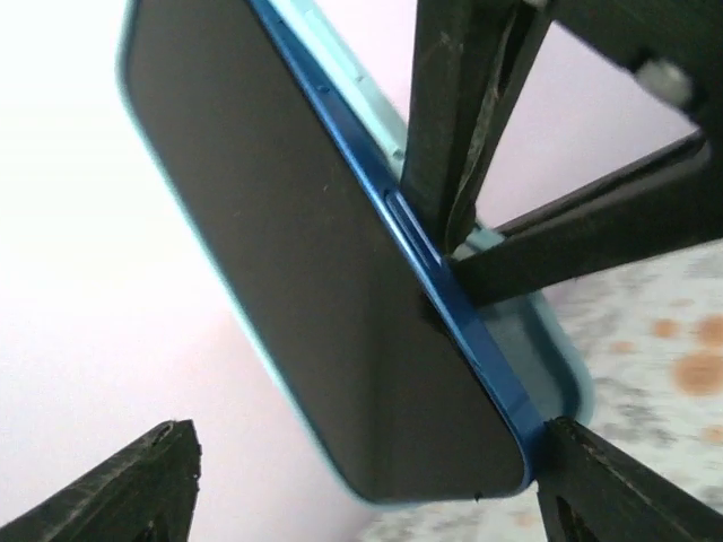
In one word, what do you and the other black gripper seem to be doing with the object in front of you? Handling
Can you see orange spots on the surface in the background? Yes, there are orange spots on the pale surface at the right.
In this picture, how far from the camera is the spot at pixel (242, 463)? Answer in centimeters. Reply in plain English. From where the picture was taken, the spot at pixel (242, 463) is about 43.4 cm away.
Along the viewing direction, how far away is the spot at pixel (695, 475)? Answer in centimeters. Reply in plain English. The spot at pixel (695, 475) is at a depth of 33.2 cm.
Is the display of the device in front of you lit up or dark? Dark, apparently off
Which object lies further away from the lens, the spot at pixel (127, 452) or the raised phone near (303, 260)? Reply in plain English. Given the spot at pixel (127, 452) and the raised phone near (303, 260), the farther one from the lens is the raised phone near (303, 260).
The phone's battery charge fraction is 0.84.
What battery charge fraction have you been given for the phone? 0.84
